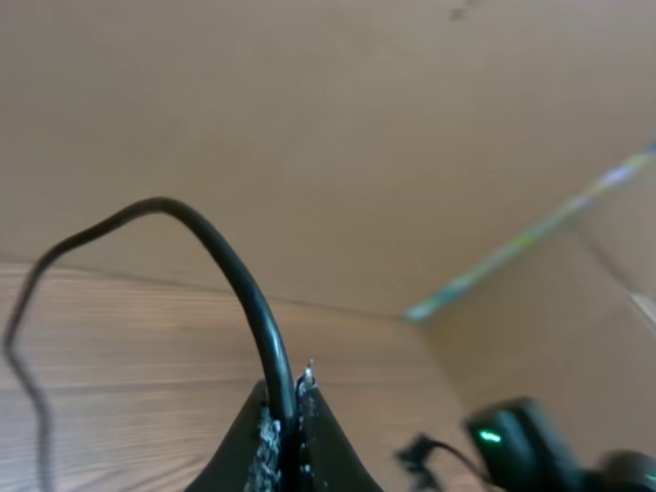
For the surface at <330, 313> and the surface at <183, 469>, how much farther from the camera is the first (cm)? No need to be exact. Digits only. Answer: 44
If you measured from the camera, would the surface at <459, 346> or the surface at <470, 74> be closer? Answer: surface at <470, 74>
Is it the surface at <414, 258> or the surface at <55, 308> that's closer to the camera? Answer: surface at <55, 308>
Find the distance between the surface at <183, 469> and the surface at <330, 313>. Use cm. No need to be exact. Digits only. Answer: 48
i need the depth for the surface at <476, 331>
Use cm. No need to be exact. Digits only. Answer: 112
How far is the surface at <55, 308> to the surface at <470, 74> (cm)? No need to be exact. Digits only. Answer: 59
